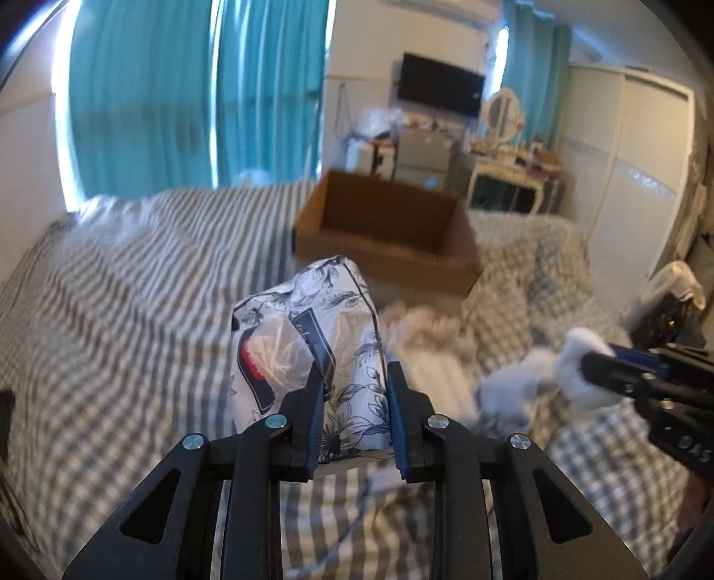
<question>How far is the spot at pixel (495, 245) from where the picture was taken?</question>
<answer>44.4 cm, roughly.</answer>
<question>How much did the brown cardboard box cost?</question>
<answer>I can't tell the price of the box from a photo.</answer>
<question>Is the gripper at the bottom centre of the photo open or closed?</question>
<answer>Partly open, around a pack</answer>
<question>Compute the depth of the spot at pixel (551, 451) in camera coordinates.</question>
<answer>Estimated at 19.9 cm.</answer>
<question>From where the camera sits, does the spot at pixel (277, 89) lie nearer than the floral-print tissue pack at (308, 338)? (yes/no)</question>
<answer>No.</answer>
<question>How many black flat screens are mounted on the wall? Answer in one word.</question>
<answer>One</answer>
